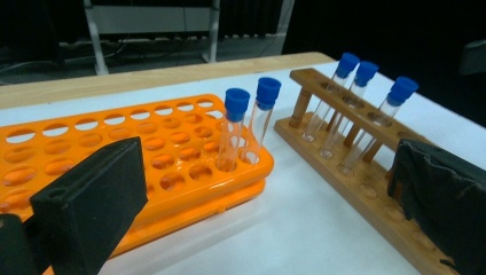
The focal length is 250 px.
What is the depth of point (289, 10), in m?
2.63
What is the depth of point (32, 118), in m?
0.28
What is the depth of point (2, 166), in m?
0.17
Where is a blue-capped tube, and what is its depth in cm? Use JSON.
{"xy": [350, 60], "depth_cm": 23.0}
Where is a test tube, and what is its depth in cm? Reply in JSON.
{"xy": [236, 99], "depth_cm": 16.0}
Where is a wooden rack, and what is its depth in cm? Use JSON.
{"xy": [361, 188], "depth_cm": 25.4}
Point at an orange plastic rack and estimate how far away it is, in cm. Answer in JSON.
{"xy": [193, 191], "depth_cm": 17.9}
